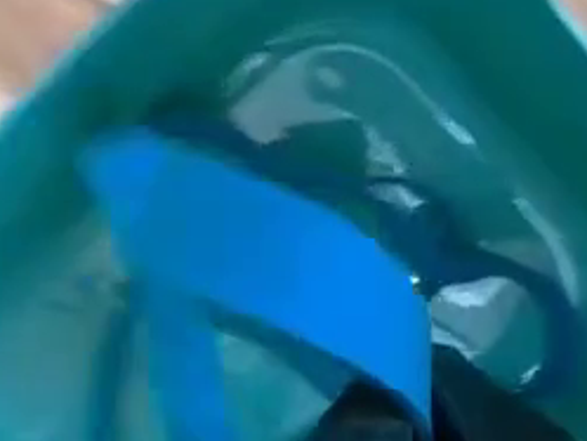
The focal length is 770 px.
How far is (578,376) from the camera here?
237 mm

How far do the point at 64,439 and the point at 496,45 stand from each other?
182 millimetres

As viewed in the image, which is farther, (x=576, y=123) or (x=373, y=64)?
(x=373, y=64)

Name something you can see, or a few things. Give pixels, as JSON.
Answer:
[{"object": "blue rubber band", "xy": [269, 260]}]

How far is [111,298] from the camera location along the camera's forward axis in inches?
9.79

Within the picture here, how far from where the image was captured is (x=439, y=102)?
0.233 m

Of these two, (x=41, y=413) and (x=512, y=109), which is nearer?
(x=512, y=109)

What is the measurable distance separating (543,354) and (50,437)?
0.534ft

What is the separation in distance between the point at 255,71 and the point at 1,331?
0.115 metres

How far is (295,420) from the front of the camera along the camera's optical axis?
0.249 meters

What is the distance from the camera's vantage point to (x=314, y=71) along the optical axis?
0.236 meters

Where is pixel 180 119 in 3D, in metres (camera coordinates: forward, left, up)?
(0.234, 0.033, 0.030)

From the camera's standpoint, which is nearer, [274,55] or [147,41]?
[147,41]

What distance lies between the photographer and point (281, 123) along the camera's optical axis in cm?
23.8

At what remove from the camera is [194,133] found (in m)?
0.236

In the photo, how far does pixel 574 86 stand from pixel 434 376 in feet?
0.375

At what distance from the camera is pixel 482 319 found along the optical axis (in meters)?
0.241

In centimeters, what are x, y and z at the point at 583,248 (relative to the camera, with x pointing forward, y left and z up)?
(23.0, -9.0, -0.9)
